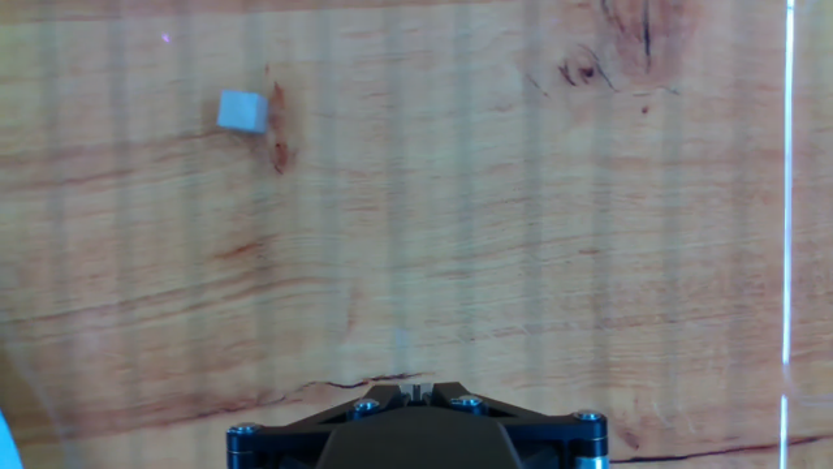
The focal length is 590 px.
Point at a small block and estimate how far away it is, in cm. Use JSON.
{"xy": [241, 116], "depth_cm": 32.6}
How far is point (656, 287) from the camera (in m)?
0.350
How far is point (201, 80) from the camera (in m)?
0.342
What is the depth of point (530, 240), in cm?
34.8
